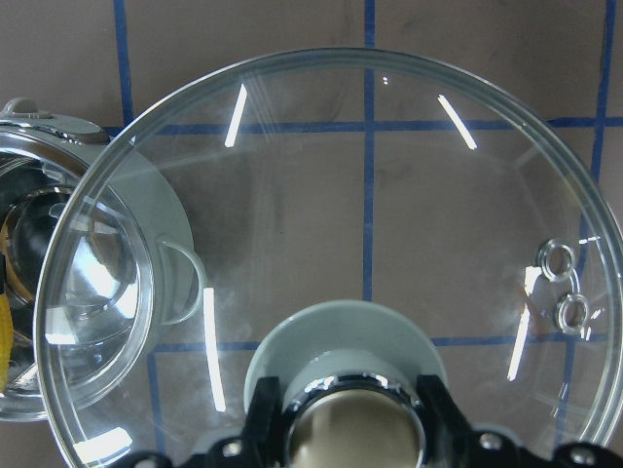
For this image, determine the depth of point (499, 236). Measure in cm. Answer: approximately 47.1 cm
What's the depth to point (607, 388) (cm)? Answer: approximately 19.5 cm
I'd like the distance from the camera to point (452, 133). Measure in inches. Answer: approximately 17.9 in
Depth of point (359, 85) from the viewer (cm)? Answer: approximately 44.4 cm
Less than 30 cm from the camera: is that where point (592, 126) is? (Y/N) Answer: N
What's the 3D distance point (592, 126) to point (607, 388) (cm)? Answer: approximately 35.4 cm
